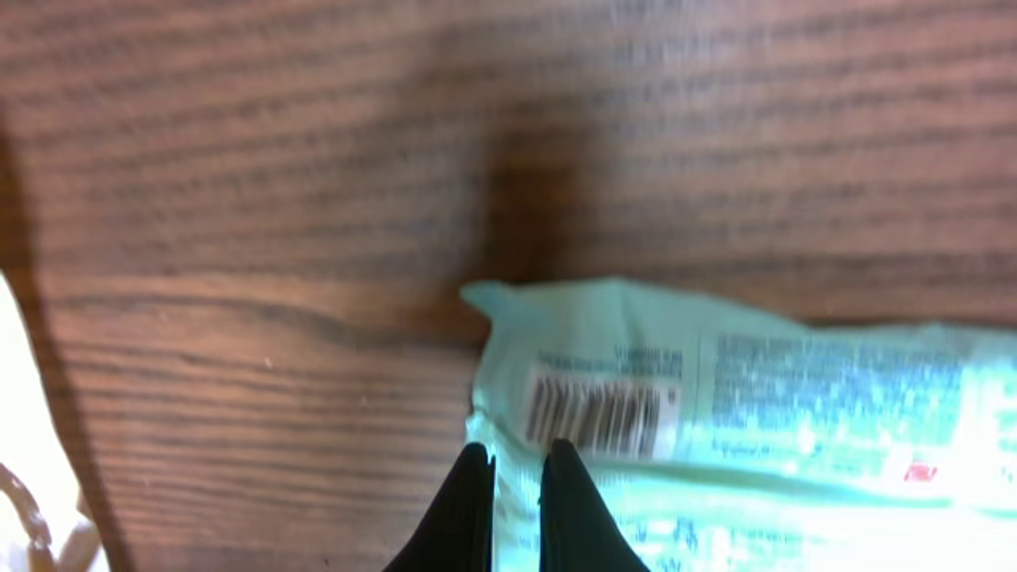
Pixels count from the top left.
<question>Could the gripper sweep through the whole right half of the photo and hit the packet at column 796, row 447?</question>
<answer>Yes</answer>
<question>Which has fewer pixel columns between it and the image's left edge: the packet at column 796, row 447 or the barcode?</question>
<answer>The barcode</answer>
